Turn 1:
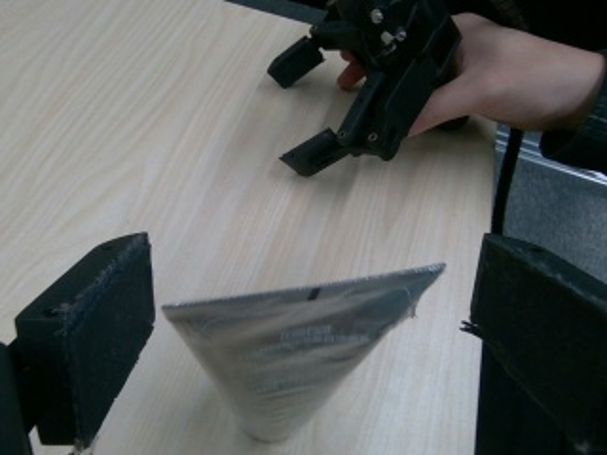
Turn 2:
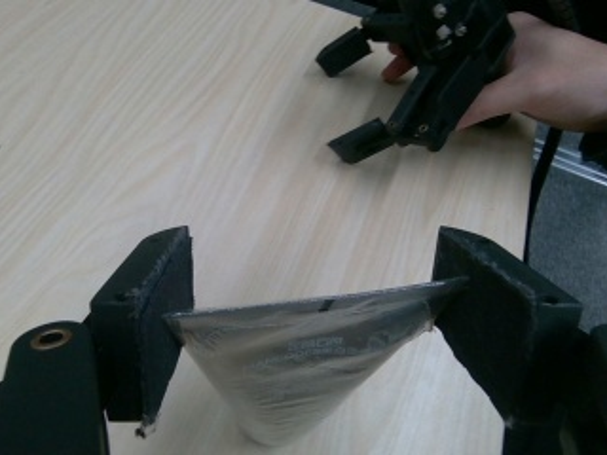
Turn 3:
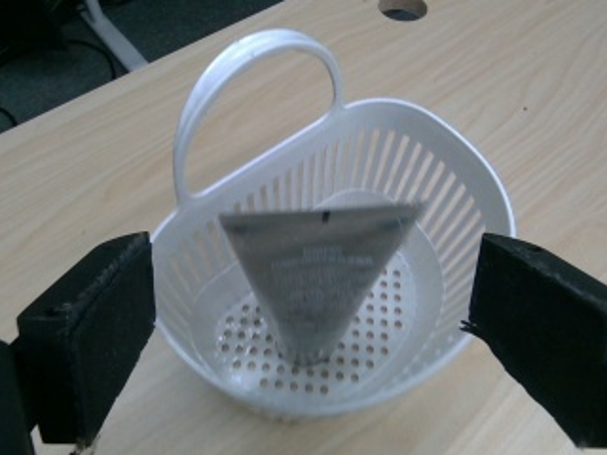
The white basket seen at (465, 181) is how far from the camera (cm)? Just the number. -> 20.6
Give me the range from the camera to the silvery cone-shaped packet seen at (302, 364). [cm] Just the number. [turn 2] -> 8.3
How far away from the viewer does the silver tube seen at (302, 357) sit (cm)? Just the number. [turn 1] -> 11.0
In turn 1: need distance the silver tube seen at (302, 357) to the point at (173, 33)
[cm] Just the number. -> 34.7
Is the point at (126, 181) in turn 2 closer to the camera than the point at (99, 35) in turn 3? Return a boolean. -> true
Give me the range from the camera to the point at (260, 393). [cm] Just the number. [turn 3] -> 23.1
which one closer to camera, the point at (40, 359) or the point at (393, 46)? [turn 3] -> point at (40, 359)
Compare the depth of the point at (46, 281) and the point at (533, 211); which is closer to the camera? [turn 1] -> point at (46, 281)
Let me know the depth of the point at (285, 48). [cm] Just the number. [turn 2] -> 36.3
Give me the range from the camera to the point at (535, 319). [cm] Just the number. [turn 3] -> 8.2
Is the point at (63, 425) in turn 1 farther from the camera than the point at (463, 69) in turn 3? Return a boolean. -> false
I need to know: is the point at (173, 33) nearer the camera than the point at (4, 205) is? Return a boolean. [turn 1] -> false
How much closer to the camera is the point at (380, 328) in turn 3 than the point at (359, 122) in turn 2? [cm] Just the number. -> 7.7
